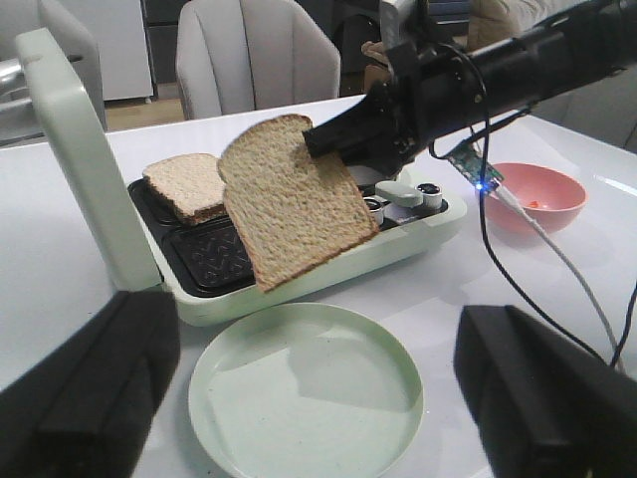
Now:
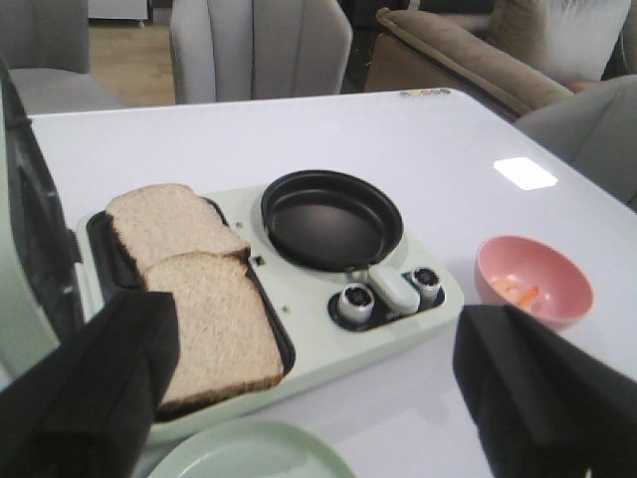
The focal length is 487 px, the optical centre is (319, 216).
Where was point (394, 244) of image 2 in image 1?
[397, 171]
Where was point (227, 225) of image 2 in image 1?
hidden
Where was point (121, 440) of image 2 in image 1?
on the gripper
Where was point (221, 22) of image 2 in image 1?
[221, 63]
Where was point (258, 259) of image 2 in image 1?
hidden
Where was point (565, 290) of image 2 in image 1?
[561, 197]
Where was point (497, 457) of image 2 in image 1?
on the gripper
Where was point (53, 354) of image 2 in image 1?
on the gripper
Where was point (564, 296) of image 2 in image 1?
[561, 202]
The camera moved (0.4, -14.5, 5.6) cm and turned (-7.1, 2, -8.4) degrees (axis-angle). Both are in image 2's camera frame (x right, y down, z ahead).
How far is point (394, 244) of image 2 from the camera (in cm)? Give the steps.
Same point in image 1: (397, 171)
Lens distortion: small
Corrected for the turn = (397, 171) rotated by (7.1, -2, 8.4) degrees = (391, 121)
Disparity in y = 121 - 244 = -123 px
Pixels from centre = 121 - 216 = -95 px
Depth = (focal length × move down - pixels from centre × move ahead) / disparity = (487 × (-14.5) - (-95) × 5.6) / (-123) = (-7061.5 - (-532)) / (-123) = -6529.5 / (-123) = 53.1 cm
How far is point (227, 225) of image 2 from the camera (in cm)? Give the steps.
Same point in image 1: hidden, so can't triangulate
Estimated depth ≈ 53.1 cm
